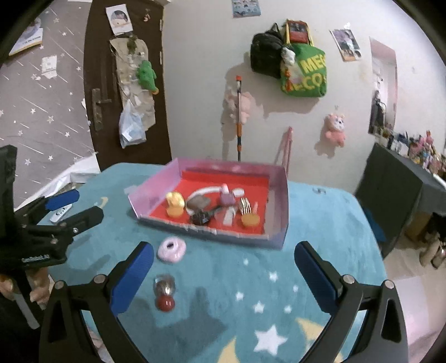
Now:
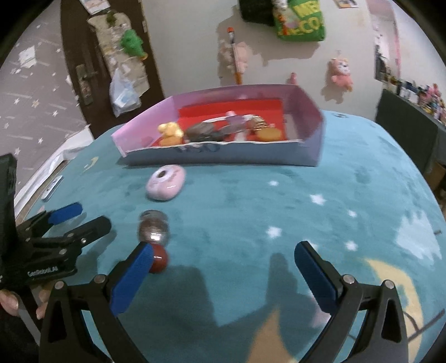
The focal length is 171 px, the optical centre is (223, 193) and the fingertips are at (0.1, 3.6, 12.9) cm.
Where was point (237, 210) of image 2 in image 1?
[219, 279]
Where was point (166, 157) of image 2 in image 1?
[172, 228]
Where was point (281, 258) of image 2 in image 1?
[241, 311]
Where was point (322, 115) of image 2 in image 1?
[289, 217]
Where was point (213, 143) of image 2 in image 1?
[209, 231]
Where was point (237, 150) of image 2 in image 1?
[224, 237]
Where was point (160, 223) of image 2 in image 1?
[170, 283]
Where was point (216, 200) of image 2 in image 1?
[206, 269]
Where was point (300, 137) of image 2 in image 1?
[273, 228]
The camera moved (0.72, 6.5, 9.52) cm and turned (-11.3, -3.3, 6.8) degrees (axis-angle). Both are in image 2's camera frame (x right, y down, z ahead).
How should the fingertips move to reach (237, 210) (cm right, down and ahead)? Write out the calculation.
Match in image 1: (219, 279)
Lens distortion: too large to triangulate
Depth ≈ 16.8 cm
Right of the camera = (x − centre x) × depth / focal length = (237 − 223) × 16.8 / 171 = 1.4 cm
Down from the camera = (y − centre y) × depth / focal length = (210 − 193) × 16.8 / 171 = 1.7 cm
Offset = (right, down, depth) − fingertips = (1.4, 1.7, 16.8) − (0.1, 3.6, 12.9) = (1.3, -1.9, 3.9) cm
Would the fingertips close on that exact spot? no
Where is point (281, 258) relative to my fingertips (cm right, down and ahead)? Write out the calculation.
Match in image 1: (241, 311)
Lens distortion: too large to triangulate
Depth ≈ 12.4 cm
Right of the camera ≈ 4.7 cm
Down from the camera ≈ 5.2 cm
Offset = (right, down, depth) − fingertips = (4.7, 5.2, 12.4) − (0.1, 3.6, 12.9) = (4.6, 1.6, -0.5) cm
Would the fingertips close on that exact spot? maybe
